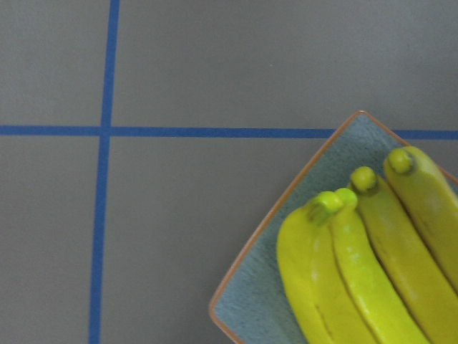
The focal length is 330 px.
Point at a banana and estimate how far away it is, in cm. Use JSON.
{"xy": [426, 293], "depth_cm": 23.7}
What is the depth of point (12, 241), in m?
0.302
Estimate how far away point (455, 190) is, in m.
0.320
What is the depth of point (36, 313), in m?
0.291
